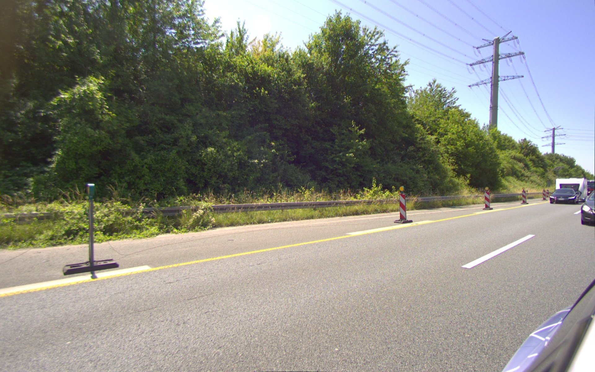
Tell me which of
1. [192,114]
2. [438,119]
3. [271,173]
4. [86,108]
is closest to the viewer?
[86,108]

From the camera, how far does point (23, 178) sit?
11.1 m

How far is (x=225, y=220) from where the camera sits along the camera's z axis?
38.0 ft

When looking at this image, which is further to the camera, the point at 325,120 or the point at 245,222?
the point at 325,120

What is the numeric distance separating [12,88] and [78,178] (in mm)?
5144

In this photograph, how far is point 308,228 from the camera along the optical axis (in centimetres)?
1082

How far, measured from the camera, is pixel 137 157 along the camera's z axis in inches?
496

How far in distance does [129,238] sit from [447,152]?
3212 cm

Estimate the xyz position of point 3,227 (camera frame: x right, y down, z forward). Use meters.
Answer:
(-7.27, 1.09, 7.70)

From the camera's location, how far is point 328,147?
2275 cm

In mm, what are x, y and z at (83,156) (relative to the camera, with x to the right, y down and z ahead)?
(-7809, -930, 11449)

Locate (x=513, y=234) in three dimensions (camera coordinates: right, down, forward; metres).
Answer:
(6.80, 1.55, 9.53)

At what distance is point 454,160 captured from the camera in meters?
35.2

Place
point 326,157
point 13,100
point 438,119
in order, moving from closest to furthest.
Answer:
point 13,100
point 326,157
point 438,119

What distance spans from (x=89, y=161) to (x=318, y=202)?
977 centimetres

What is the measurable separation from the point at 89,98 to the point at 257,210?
285 inches

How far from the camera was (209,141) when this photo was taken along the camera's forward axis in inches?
618

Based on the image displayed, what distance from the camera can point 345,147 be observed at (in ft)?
79.9

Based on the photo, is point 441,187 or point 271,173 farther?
point 441,187

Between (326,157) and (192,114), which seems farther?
(326,157)

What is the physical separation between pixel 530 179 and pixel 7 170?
75.7 metres

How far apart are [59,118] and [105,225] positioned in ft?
18.0

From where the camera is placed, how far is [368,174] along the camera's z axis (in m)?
23.3
